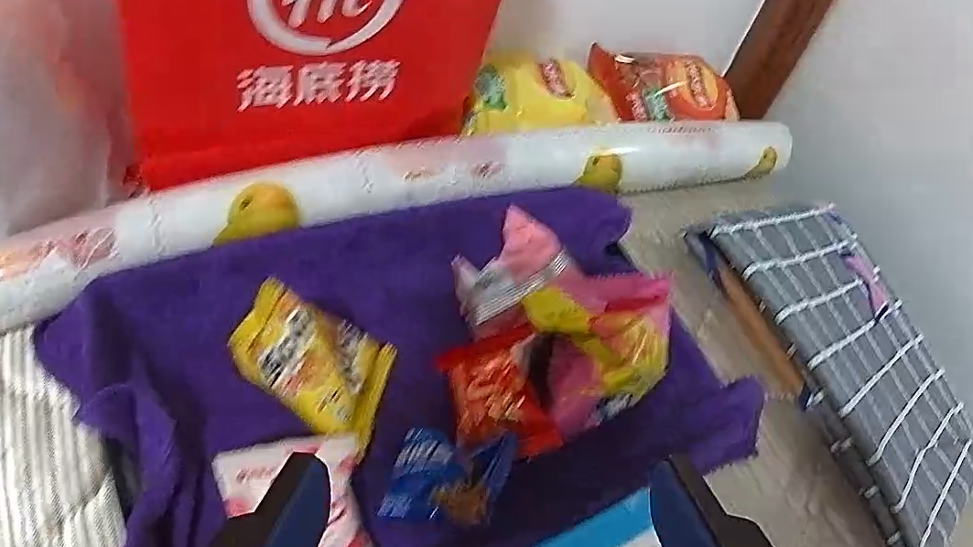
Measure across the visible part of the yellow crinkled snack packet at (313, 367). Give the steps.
Physical span ≈ 8.4 cm
Edge pixels: (238, 324), (379, 405)
Span in pixels = √((379 − 238)² + (405 − 324)²) = 163 px
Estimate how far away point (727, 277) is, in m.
0.42
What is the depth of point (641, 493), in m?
0.24
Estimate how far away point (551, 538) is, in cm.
22.1
